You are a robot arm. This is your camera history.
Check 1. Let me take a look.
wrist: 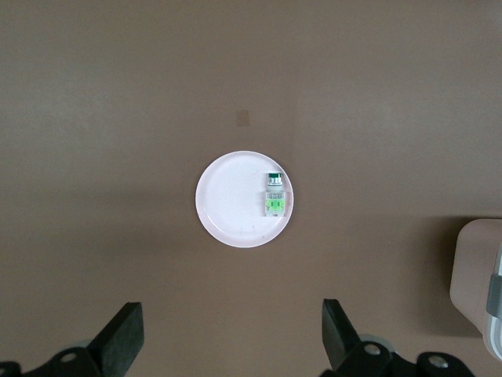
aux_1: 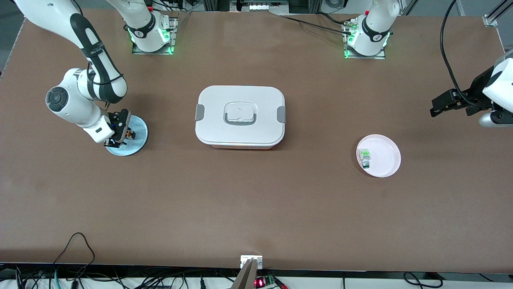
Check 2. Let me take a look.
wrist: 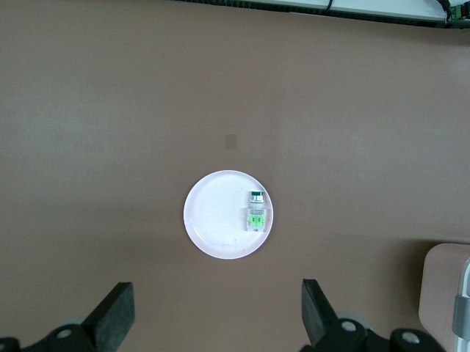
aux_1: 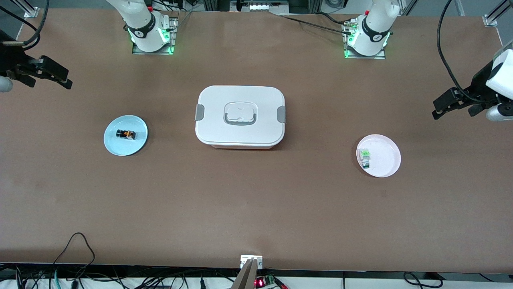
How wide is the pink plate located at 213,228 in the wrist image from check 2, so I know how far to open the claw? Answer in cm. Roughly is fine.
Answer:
19 cm
